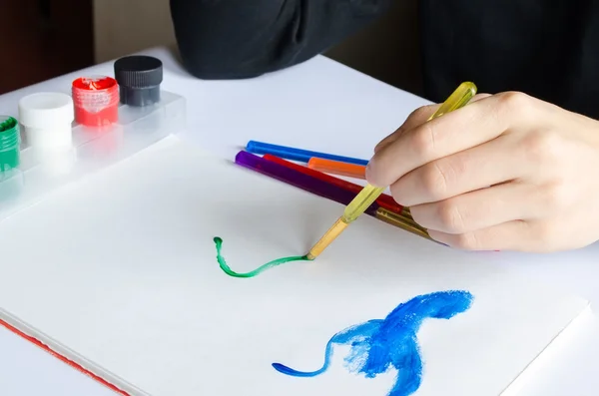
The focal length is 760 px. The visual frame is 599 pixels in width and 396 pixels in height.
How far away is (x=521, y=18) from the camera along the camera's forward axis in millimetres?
933

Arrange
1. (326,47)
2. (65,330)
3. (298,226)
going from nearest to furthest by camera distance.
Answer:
(65,330) < (298,226) < (326,47)

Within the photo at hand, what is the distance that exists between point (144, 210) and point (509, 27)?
0.56m

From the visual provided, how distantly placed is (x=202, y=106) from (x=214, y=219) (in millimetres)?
217

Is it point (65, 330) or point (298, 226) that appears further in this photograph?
point (298, 226)

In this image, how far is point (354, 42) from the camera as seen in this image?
4.60 ft

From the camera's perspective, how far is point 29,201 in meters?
0.60

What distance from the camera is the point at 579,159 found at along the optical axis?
0.57 m

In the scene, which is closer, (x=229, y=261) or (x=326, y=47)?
(x=229, y=261)

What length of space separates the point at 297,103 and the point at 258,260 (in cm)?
29

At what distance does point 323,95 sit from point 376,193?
0.29 meters

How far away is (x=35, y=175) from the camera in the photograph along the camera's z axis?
2.05 feet

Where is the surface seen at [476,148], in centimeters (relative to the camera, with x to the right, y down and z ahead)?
(12, -3, 52)

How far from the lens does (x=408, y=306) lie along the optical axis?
534 mm

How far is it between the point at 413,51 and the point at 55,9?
118 cm

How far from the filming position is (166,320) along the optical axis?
1.63 feet

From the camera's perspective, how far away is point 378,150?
55 cm

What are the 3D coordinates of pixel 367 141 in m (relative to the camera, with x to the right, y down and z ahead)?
(0.07, -0.06, 0.75)

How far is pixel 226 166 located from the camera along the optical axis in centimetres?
69

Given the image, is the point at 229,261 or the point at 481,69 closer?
the point at 229,261

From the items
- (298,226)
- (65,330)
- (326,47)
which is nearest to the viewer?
(65,330)

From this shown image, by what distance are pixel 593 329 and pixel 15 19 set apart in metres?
1.96

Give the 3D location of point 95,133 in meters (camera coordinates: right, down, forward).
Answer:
(-0.18, -0.06, 0.68)
